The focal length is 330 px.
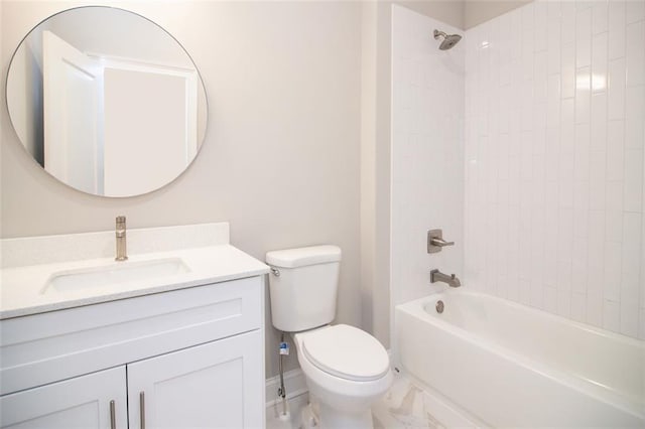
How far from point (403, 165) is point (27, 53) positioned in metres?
1.75

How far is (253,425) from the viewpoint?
3.84 ft

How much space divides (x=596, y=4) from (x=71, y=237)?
259cm

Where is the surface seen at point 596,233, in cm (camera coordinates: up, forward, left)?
(-9, 168, -138)

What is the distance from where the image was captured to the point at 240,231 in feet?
5.39

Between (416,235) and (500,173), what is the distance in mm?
647

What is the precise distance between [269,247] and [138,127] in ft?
2.63

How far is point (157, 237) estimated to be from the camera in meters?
1.44

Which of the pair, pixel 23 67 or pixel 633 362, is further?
pixel 633 362

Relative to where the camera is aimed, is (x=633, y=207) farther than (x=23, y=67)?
Yes

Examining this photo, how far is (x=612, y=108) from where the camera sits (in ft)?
5.24

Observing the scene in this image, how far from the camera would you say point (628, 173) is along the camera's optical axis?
61.2 inches

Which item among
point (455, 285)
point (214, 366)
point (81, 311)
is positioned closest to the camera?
point (81, 311)

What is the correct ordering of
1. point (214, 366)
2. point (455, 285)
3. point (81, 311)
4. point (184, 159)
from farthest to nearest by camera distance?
1. point (455, 285)
2. point (184, 159)
3. point (214, 366)
4. point (81, 311)

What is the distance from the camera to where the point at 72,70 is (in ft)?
4.13

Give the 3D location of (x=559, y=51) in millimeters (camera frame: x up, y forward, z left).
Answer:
(868, 1777, -1266)

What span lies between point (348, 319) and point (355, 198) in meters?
0.73

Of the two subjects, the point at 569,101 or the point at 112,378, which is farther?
the point at 569,101

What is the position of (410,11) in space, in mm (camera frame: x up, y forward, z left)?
(1201, 1970, -521)

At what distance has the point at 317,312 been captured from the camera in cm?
167

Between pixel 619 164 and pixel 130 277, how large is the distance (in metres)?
2.22

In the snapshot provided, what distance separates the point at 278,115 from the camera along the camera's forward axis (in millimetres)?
1715

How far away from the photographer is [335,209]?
6.35ft
